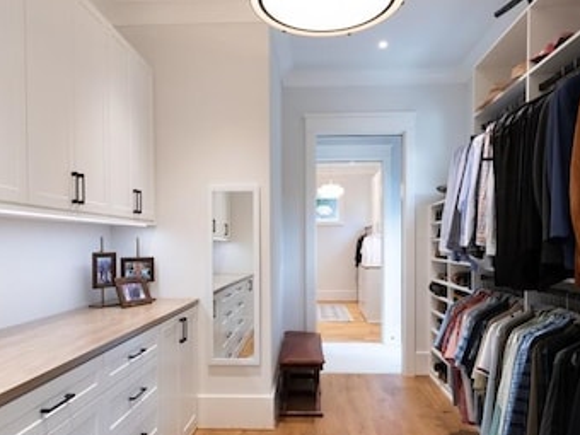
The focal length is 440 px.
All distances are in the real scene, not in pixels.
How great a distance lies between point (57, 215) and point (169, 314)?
79 cm

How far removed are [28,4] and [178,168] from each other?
4.60ft

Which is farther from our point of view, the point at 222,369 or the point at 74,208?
the point at 222,369

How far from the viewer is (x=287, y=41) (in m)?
3.81

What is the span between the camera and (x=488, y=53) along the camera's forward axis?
282cm

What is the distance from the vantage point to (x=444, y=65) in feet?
14.2

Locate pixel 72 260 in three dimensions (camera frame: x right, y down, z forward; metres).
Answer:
(-1.31, 0.27, 2.63)

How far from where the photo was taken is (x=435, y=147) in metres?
4.41

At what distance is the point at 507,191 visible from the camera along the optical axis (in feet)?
6.75

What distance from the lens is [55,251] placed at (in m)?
2.47

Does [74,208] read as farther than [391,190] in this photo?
No

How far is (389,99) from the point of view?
4.48 meters

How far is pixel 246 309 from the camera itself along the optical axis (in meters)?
3.09

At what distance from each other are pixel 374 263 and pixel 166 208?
483cm

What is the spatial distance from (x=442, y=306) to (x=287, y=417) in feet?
5.85

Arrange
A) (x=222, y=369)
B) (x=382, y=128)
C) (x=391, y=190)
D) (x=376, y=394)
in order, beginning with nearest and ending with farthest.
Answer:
1. (x=222, y=369)
2. (x=376, y=394)
3. (x=382, y=128)
4. (x=391, y=190)

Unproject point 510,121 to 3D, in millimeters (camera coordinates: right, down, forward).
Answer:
(1053, -447, 2121)

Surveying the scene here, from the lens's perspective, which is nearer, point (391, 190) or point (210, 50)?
point (210, 50)

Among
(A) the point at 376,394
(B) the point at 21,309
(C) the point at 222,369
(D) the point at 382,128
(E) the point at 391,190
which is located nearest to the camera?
(B) the point at 21,309

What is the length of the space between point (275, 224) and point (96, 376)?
199 centimetres

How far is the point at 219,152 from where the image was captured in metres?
3.15

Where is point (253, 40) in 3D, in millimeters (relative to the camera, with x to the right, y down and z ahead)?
(-257, -1234, 3195)

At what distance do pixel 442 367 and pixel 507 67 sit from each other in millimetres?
2437
